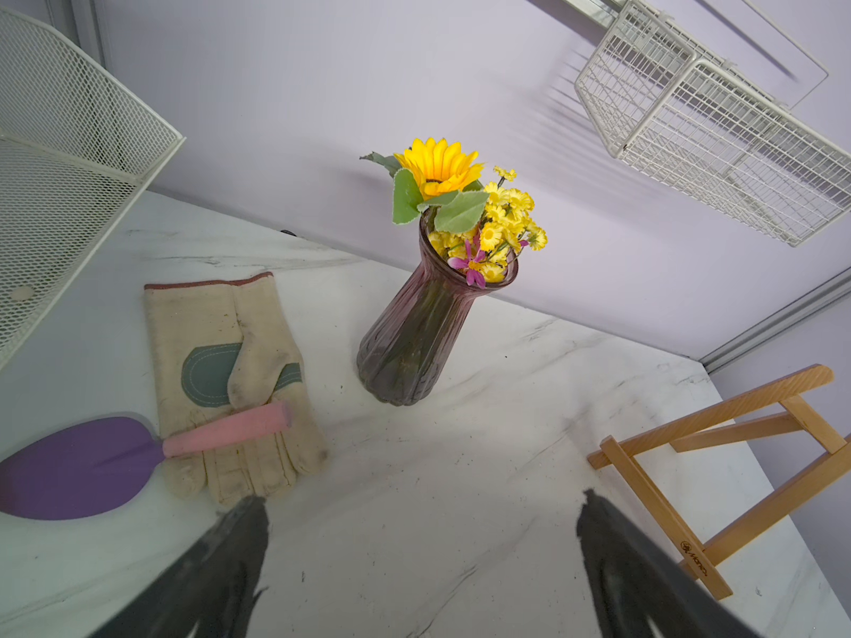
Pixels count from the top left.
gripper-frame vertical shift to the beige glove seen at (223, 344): Down: 11.2 cm
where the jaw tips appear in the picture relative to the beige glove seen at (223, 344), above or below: Below
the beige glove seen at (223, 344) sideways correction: Left: 22.2 cm
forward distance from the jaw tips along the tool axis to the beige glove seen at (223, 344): 26.8 cm
